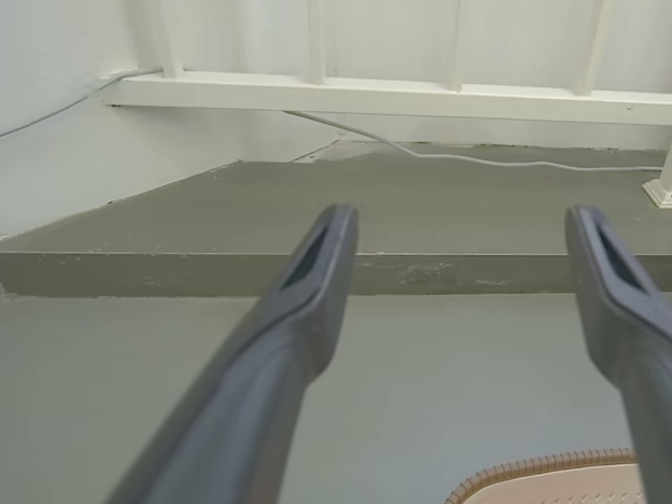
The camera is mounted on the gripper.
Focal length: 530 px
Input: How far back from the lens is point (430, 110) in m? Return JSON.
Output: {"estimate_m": 0.717}
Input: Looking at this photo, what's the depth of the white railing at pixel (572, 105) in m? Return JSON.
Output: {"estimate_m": 0.695}
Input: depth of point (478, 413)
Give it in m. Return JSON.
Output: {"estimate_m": 0.612}
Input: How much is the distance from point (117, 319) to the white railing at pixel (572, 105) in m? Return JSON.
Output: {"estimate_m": 0.684}
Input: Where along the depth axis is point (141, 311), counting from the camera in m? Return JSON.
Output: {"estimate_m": 0.770}
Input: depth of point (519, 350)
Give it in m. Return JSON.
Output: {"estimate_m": 0.675}
